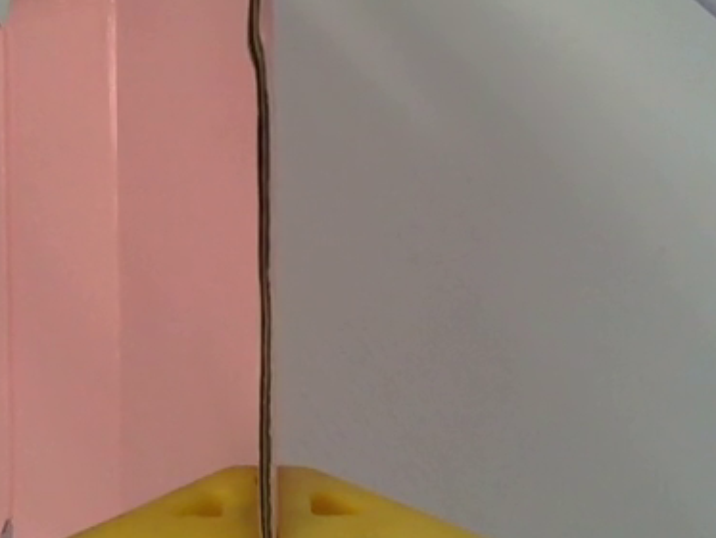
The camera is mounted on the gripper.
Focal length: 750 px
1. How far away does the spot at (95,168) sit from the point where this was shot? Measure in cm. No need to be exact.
19 cm
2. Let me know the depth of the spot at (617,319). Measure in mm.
359 mm
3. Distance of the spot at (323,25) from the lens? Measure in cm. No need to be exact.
40 cm
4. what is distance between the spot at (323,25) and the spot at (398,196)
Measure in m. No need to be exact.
0.11 m
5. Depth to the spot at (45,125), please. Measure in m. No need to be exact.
0.19 m
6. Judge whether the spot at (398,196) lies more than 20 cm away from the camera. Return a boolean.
True
